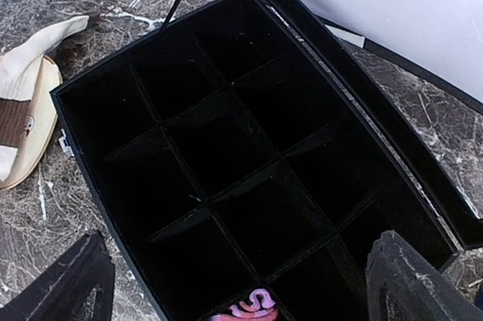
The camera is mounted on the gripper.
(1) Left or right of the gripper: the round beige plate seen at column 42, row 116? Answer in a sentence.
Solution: With the gripper as reference, the round beige plate sits to the left.
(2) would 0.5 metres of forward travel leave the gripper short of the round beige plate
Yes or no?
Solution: no
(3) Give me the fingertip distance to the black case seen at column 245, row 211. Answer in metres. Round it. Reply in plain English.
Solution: Straight-line range from the fingertips to the black case: 0.26 metres.
